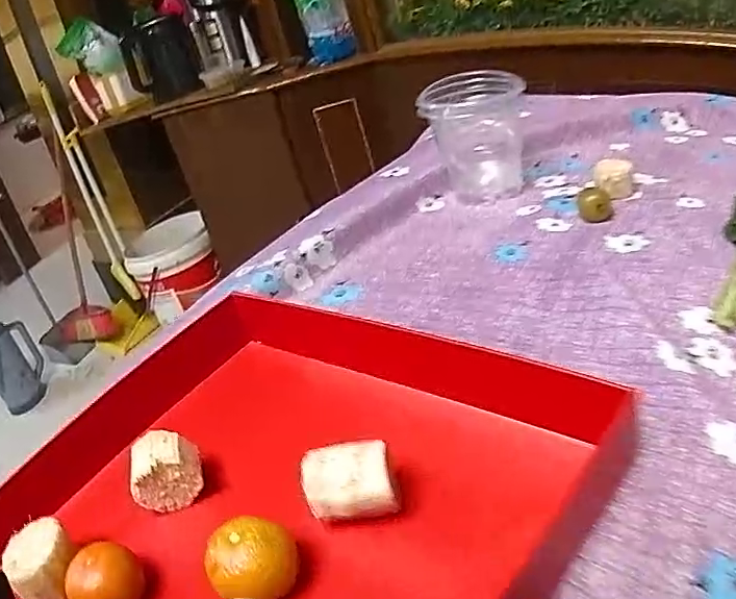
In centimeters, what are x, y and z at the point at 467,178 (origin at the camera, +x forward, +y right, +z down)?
(46.5, 7.2, -9.1)

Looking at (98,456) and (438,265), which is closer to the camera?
(98,456)

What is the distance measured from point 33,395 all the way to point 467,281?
2.017m

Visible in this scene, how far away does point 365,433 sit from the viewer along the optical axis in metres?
0.276

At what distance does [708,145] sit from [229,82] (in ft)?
4.269

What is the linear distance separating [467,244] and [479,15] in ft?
3.566

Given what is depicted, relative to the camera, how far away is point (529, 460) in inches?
9.37

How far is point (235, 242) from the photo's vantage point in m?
1.794

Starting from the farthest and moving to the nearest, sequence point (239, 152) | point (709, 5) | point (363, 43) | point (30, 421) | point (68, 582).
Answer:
point (30, 421) → point (239, 152) → point (363, 43) → point (709, 5) → point (68, 582)

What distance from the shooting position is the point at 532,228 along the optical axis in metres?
0.411

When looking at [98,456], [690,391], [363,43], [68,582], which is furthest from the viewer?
[363,43]

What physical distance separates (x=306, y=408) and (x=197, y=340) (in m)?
0.084

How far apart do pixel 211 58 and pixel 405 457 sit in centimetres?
168.8

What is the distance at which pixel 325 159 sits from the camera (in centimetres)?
154.3

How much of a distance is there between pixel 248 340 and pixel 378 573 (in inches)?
7.49

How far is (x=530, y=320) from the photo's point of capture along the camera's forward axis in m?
0.322

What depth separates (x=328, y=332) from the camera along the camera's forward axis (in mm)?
317

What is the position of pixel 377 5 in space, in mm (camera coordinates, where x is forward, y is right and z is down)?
(1416, 15, -709)

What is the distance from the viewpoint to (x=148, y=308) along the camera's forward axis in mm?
2104

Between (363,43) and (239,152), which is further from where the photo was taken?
(239,152)

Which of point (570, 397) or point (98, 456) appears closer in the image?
point (570, 397)

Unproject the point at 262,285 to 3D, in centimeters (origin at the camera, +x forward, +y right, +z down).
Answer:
(39.8, -6.5, -1.0)

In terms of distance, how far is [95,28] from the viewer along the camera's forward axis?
172.1cm
